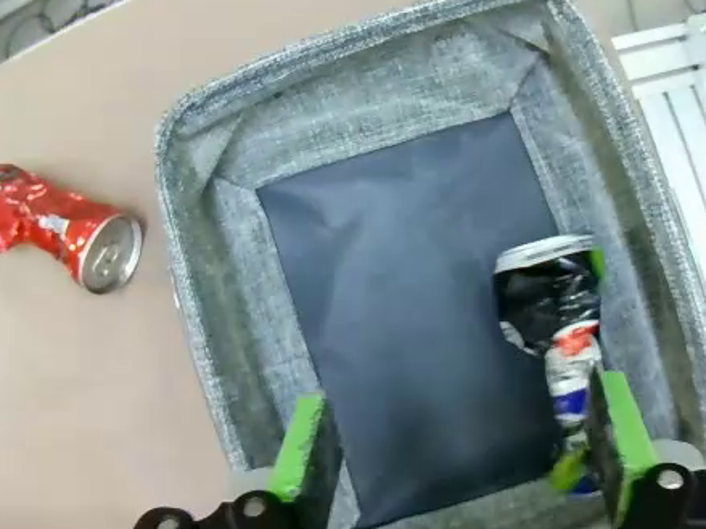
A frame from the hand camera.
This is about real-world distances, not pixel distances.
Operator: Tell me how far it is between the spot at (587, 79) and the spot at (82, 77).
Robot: approx. 32.7 centimetres
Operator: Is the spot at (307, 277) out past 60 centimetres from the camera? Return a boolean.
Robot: false
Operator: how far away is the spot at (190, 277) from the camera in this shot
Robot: approx. 26.1 centimetres
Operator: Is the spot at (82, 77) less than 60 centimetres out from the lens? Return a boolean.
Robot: true
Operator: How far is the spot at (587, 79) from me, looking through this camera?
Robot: approx. 26.7 centimetres
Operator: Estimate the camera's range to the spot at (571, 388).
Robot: approx. 25.5 centimetres
